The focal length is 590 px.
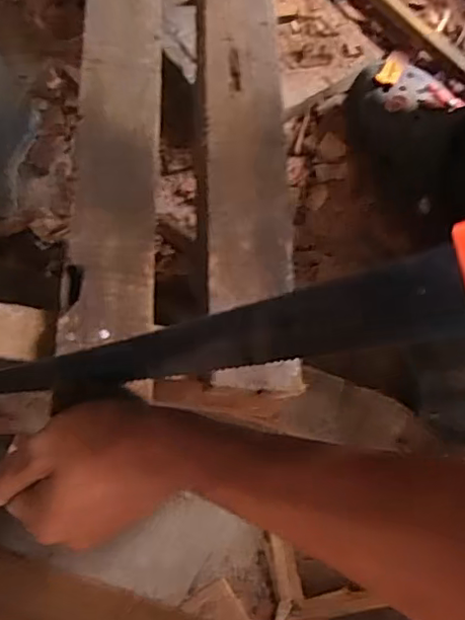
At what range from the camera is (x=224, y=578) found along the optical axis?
445 mm

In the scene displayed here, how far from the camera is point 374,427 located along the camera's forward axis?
460mm

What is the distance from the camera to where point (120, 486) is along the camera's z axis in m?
0.31

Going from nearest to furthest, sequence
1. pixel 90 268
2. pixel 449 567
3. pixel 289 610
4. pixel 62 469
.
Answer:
pixel 449 567
pixel 62 469
pixel 90 268
pixel 289 610

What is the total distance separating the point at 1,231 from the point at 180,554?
0.31 m

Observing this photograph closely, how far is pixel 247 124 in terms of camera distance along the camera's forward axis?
454 millimetres

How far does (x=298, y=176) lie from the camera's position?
57.8 cm

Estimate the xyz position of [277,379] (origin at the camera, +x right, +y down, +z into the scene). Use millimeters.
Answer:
(29, 46, 378)

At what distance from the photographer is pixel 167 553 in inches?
17.70

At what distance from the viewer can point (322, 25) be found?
0.62 metres

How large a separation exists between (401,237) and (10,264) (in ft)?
1.12

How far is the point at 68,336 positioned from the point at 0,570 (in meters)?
0.18

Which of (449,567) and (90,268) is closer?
(449,567)

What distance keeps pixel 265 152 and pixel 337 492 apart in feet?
0.92

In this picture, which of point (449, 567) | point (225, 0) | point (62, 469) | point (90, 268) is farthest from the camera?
point (225, 0)

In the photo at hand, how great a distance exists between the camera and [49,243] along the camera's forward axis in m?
0.53

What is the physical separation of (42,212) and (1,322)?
8.32 inches

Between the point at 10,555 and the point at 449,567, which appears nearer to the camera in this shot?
the point at 449,567

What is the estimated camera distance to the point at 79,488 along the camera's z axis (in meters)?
0.30

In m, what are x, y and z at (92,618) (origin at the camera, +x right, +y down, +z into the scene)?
(-0.094, 0.209, 0.387)

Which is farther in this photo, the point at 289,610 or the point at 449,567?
the point at 289,610

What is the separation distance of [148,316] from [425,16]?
517 millimetres

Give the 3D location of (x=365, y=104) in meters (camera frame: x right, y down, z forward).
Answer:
(0.124, -0.190, 0.563)
